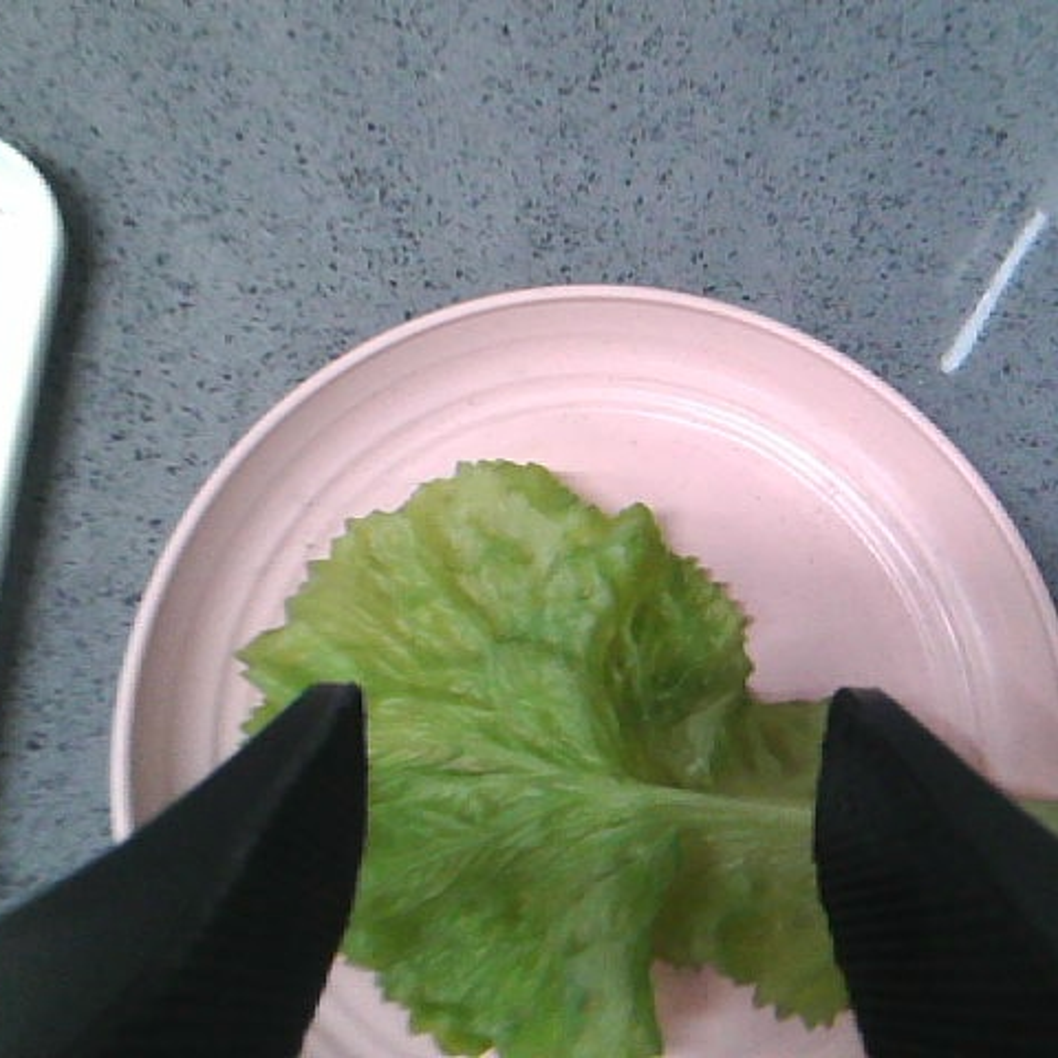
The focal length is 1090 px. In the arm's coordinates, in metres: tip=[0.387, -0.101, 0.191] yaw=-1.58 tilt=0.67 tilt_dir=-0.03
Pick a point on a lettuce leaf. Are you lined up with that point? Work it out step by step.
Lettuce leaf: pixel (594, 803)
Spot straight below the gripper: (578, 800)
Offset right in the image ~ 0.004 m
Offset up in the image ~ 0.000 m
Image right, in the arm's axes = (cos(yaw), sin(yaw)) = (cos(-1.58), sin(-1.58)) = (-0.009, -1.000)
Image up, in the arm's axes = (-sin(yaw), cos(yaw)) = (1.000, -0.009)
Move = offset right * image right + offset up * image up = 0.004 * (-0.009, -1.000) + 0.000 * (1.000, -0.009) = (0.000, -0.004) m
Goal = tip + move = (0.387, -0.101) + (0.000, -0.004) = (0.387, -0.105) m
Distance to move = sqrt(0.000**2 + (-0.004)**2) = 0.004 m
Lined up (within 0.02 m)? 0.004 < 0.02, so yes
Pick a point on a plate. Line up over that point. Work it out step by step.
Plate: pixel (878, 567)
Spot straight below the gripper: (578, 800)
Offset right in the image ~ 0.070 m
Offset up in the image ~ 0.054 m
Image right, in the arm's axes = (cos(yaw), sin(yaw)) = (cos(-1.58), sin(-1.58)) = (-0.009, -1.000)
Image up, in the arm's axes = (-sin(yaw), cos(yaw)) = (1.000, -0.009)
Move = offset right * image right + offset up * image up = 0.070 * (-0.009, -1.000) + 0.054 * (1.000, -0.009) = (0.053, -0.070) m
Goal = tip + move = (0.387, -0.101) + (0.053, -0.070) = (0.440, -0.171) m
Distance to move = sqrt(0.053**2 + (-0.070)**2) = 0.088 m
Lined up to begin with (within 0.02 m)? 0.088 >= 0.02, so no
